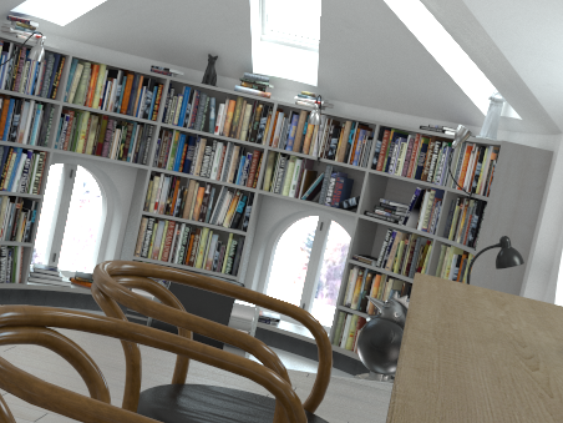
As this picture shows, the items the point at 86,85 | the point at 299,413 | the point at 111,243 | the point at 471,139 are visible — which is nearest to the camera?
the point at 299,413

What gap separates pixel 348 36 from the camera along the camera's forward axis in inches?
345

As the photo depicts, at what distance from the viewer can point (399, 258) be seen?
28.8 ft

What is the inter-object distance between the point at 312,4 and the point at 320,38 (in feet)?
45.3

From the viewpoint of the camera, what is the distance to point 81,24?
8913mm

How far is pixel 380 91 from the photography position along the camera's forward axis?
9.20 meters

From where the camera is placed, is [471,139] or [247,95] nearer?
[471,139]

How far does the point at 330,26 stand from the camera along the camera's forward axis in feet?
28.8

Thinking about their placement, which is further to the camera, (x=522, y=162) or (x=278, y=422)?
(x=522, y=162)

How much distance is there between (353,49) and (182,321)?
7052 millimetres

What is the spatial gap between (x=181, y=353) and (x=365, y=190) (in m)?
7.33

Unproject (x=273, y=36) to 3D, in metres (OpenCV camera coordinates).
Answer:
(-0.07, -1.50, 9.54)

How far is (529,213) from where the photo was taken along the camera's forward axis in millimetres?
7401

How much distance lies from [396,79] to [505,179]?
1.82m

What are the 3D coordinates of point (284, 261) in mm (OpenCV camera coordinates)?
(90, 1440, 31826)

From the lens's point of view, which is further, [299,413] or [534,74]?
[534,74]

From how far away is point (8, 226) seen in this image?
863 cm

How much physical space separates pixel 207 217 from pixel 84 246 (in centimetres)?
1954

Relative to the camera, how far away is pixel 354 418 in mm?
4540

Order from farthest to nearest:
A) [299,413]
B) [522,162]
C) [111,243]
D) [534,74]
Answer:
1. [111,243]
2. [522,162]
3. [534,74]
4. [299,413]

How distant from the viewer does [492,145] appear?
798 centimetres

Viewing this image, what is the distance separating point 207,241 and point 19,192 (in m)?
1.72

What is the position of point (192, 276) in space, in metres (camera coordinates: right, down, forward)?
(-0.20, 0.15, 2.52)
